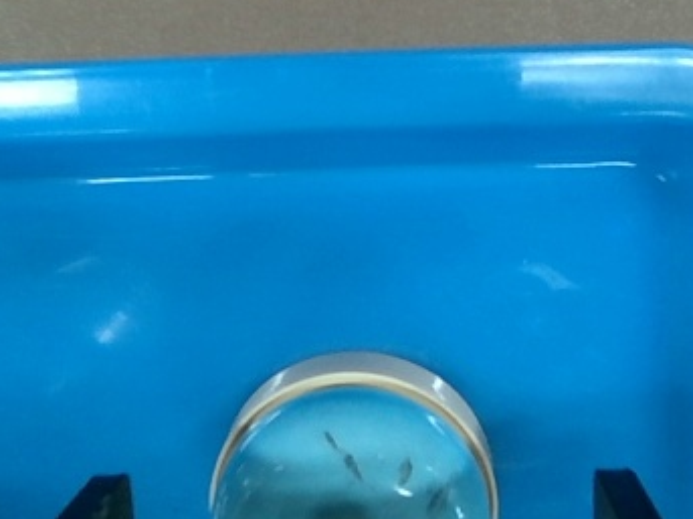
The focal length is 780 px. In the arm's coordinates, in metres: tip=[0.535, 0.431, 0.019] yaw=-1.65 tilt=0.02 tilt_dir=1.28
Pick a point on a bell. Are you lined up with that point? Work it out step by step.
Bell: pixel (356, 507)
Spot straight below the gripper: (363, 485)
Error right in the image ≈ 0.000 m
Error up in the image ≈ 0.002 m
Image right, in the arm's axes = (cos(yaw), sin(yaw)) = (cos(-1.65), sin(-1.65)) = (-0.079, -0.997)
Image up, in the arm's axes = (-sin(yaw), cos(yaw)) = (0.997, -0.079)
Move = error right × image right + error up × image up = 0.000 × (-0.079, -0.997) + 0.002 × (0.997, -0.079) = (0.002, 0.000) m
New position = tip + move = (0.535, 0.431) + (0.002, 0.000) = (0.537, 0.431) m
Distance to move = √(0.002² + 0.000²) = 0.002 m
Lined up (within 0.02 m)? 0.002 < 0.02, so yes
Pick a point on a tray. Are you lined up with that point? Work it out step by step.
Tray: pixel (368, 97)
Spot straight below the gripper: (363, 485)
Error right in the image ≈ 0.003 m
Error up in the image ≈ 0.079 m
Image right, in the arm's axes = (cos(yaw), sin(yaw)) = (cos(-1.65), sin(-1.65)) = (-0.079, -0.997)
Image up, in the arm's axes = (-sin(yaw), cos(yaw)) = (0.997, -0.079)
Move = error right × image right + error up × image up = 0.003 × (-0.079, -0.997) + 0.079 × (0.997, -0.079) = (0.079, -0.009) m
New position = tip + move = (0.535, 0.431) + (0.079, -0.009) = (0.614, 0.422) m
Distance to move = √(0.079² + (-0.009)²) = 0.080 m
Lined up (within 0.02 m)? 0.080 ≥ 0.02, so no
